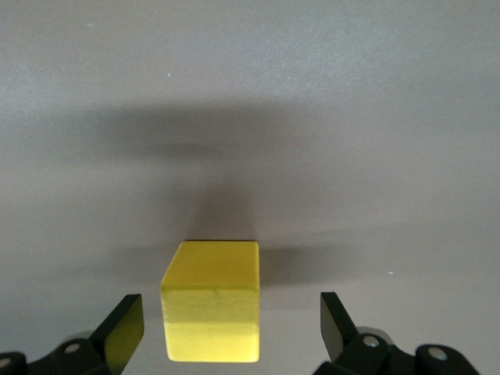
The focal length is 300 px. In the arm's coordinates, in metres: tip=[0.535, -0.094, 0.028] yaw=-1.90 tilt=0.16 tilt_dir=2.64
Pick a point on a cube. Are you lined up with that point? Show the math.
Cube: at (210, 301)
Going straight down, the gripper lands at: (231, 298)
Offset right in the image ≈ -0.008 m
Offset up in the image ≈ 0.012 m
Image right, in the arm's axes = (cos(yaw), sin(yaw)) = (cos(-1.90), sin(-1.90)) = (-0.323, -0.946)
Image up, in the arm's axes = (-sin(yaw), cos(yaw)) = (0.946, -0.323)
Move = offset right × image right + offset up × image up = -0.008 × (-0.323, -0.946) + 0.012 × (0.946, -0.323) = (0.014, 0.004) m
Goal = tip + move = (0.535, -0.094) + (0.014, 0.004) = (0.549, -0.090) m
Distance to move = √(0.014² + 0.004²) = 0.015 m
Lined up (within 0.02 m)? 0.015 < 0.02, so yes
